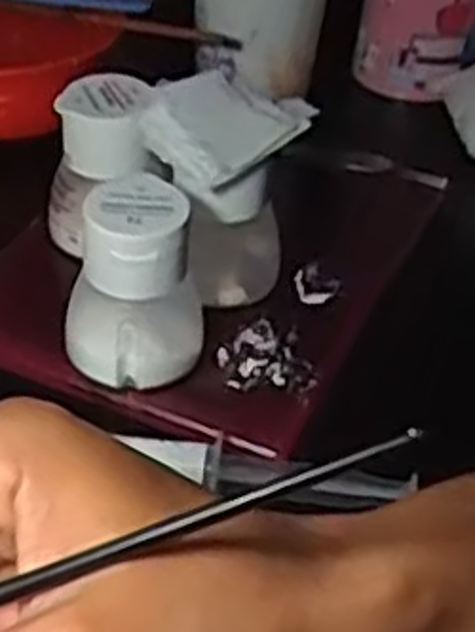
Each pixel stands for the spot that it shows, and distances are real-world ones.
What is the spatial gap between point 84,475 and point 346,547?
0.062 m

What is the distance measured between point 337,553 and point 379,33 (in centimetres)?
39.1

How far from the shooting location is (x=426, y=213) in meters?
0.533

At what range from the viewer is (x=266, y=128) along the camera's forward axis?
16.45 inches

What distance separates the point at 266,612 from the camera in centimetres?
23.4

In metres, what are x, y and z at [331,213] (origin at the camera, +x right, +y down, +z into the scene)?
(0.042, -0.046, 0.532)

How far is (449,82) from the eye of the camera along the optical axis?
0.590 m

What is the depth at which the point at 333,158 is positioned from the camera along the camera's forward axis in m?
0.536

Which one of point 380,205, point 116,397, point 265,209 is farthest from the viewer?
point 380,205

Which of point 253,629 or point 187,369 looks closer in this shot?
point 253,629

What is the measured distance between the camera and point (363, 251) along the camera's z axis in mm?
532

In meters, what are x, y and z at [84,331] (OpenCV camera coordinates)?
(-0.055, 0.005, 0.409)

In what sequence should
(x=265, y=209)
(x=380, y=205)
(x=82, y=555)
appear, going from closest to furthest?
(x=82, y=555)
(x=265, y=209)
(x=380, y=205)

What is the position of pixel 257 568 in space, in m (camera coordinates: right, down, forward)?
(0.004, 0.054, 0.239)

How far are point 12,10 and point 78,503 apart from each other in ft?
1.215

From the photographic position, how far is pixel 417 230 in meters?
0.534

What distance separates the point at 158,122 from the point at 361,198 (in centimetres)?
14.4

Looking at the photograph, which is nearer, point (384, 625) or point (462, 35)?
point (384, 625)

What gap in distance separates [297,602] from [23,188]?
0.395m

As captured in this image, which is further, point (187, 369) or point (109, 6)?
point (109, 6)

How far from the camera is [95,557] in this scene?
22.9cm

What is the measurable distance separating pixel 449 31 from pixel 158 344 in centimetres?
25.8

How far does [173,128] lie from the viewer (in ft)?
1.368
